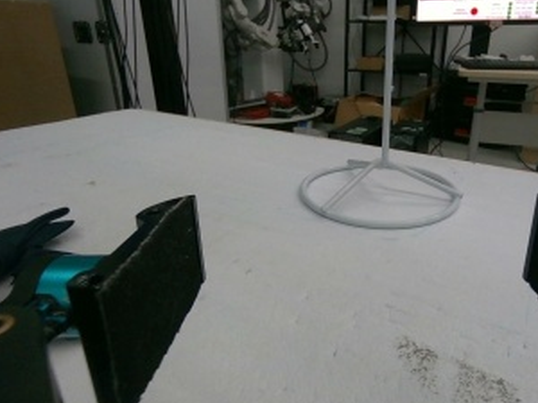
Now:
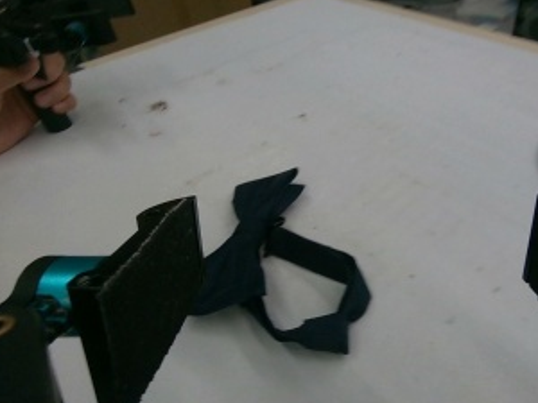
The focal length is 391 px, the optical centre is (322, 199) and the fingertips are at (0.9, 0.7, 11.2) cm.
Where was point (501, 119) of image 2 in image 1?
[274, 172]
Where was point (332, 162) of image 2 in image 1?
[114, 209]
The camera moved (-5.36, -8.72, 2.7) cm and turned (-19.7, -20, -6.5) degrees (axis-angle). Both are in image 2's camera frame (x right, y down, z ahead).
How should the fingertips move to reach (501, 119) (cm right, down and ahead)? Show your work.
Match in image 1: (274, 172)
Lens distortion: small
With the camera's turn undone = (274, 172) rotated by (19.7, 20, 6.5) degrees = (428, 27)
Disparity in y = 27 - 119 = -92 px
Pixels from centre = 27 - 199 = -172 px
Depth = (focal length × move down - pixels from centre × move ahead) / disparity = (391 × (-8.72) - (-172) × 2.7) / (-92) = (-3409.52 - (-464.4)) / (-92) = -2945.12 / (-92) = 32.0 cm
Right of the camera ≈ 14.8 cm
Down from the camera ≈ -6.7 cm
From the fingertips = (right, down, depth) - fingertips = (14.8, -6.7, 32.0) - (0.9, 0.7, 11.2) = (13.9, -7.4, 20.8) cm
Between the fingers? no
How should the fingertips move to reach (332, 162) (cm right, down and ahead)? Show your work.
Match in image 1: (114, 209)
Lens distortion: small
With the camera's turn undone = (114, 209) rotated by (19.7, 20, 6.5) degrees = (269, 60)
Disparity in y = 60 - 162 = -102 px
Pixels from centre = 60 - 199 = -139 px
Depth = (focal length × move down - pixels from centre × move ahead) / disparity = (391 × (-8.72) - (-139) × 2.7) / (-102) = (-3409.52 - (-375.3)) / (-102) = -3034.22 / (-102) = 29.7 cm
Right of the camera = (x - centre x) × depth / focal length = (332 - 322) × 29.7 / 391 = 0.8 cm
Down from the camera = (y - centre y) × depth / focal length = (162 - 199) × 29.7 / 391 = -2.8 cm
From the fingertips = (right, down, depth) - fingertips = (0.8, -2.8, 29.7) - (0.9, 0.7, 11.2) = (-0.1, -3.5, 18.5) cm
Between the fingers? no
